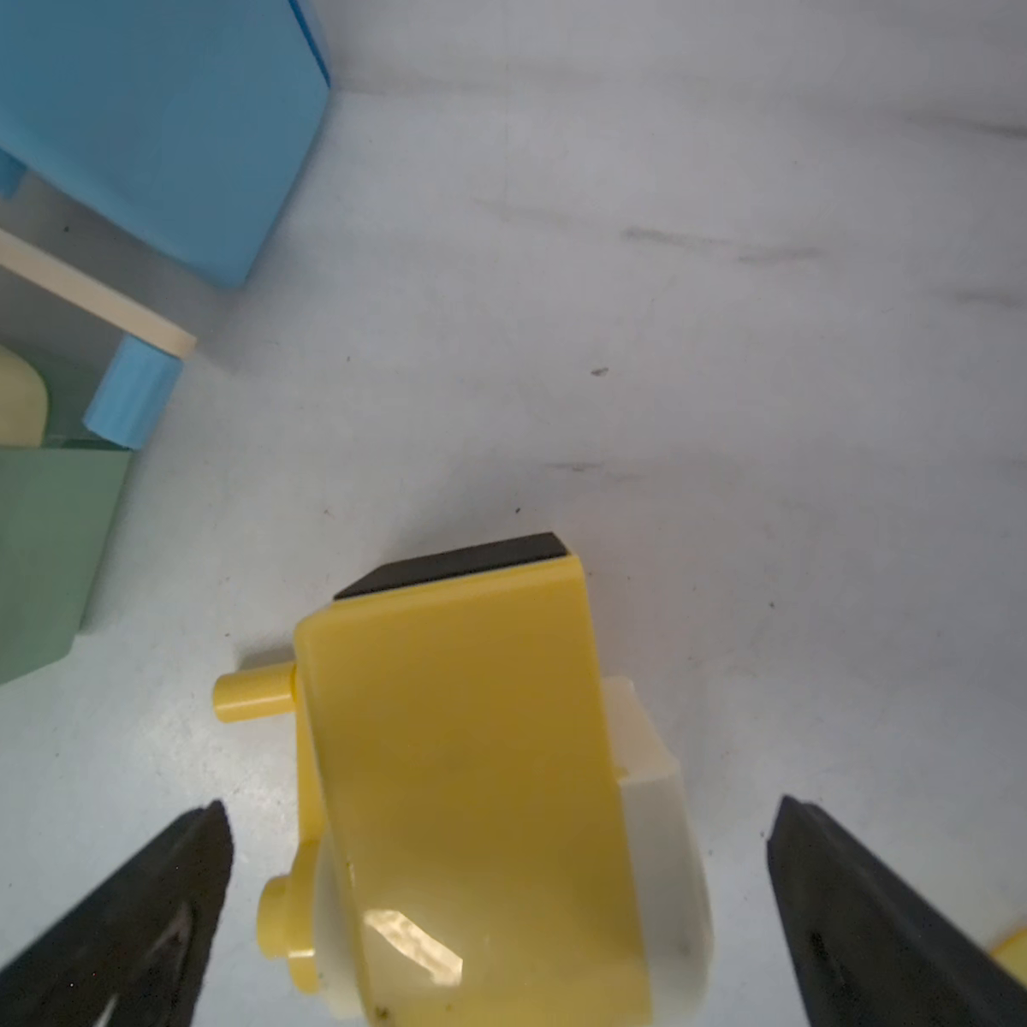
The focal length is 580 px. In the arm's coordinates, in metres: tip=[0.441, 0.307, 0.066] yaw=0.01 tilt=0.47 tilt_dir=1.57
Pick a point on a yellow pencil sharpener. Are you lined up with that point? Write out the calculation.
Yellow pencil sharpener: at (492, 889)
Where the gripper would land: (497, 841)
Gap right in the picture ≈ -0.001 m
Gap up in the picture ≈ -0.007 m
Picture right, in the arm's axes = (cos(yaw), sin(yaw)) = (cos(0.01), sin(0.01)) = (1.000, 0.010)
Picture up, in the arm's axes = (-sin(yaw), cos(yaw)) = (-0.010, 1.000)
Move = gap right × picture right + gap up × picture up = -0.001 × (1.000, 0.010) + (-0.007) × (-0.010, 1.000) = (-0.001, -0.007) m
Target = tip + move = (0.441, 0.307) + (-0.001, -0.007) = (0.440, 0.300) m
Length of the move = √((-0.001)² + (-0.007)²) = 0.007 m
Lined up (within 0.02 m)? 0.007 < 0.02, so yes
